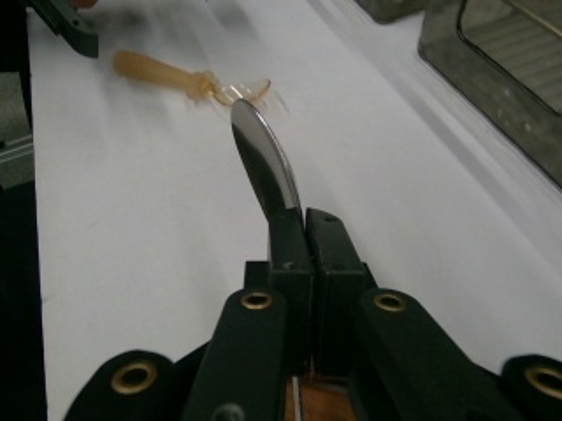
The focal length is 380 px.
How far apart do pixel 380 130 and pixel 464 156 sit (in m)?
0.05

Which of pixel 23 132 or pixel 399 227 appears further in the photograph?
pixel 23 132

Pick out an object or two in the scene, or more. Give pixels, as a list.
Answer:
- metal knife (267,165)

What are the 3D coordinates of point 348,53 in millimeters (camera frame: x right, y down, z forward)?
(47, -111, 271)

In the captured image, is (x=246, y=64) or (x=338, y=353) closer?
(x=338, y=353)

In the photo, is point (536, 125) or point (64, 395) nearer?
point (64, 395)

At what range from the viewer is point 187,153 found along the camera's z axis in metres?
0.23

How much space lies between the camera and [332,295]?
2.89 inches

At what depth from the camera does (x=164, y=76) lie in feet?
0.84

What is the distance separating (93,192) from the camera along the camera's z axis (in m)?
0.22

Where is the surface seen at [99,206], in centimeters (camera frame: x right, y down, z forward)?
(-10.5, -0.3, 21.6)

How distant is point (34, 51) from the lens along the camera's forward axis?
1.021 ft

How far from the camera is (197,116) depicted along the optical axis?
250 mm

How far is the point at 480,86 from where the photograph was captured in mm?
220

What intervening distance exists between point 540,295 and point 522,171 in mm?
69

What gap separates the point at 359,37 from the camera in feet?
0.92

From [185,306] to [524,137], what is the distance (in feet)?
0.63

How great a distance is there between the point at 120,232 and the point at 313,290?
0.16 m
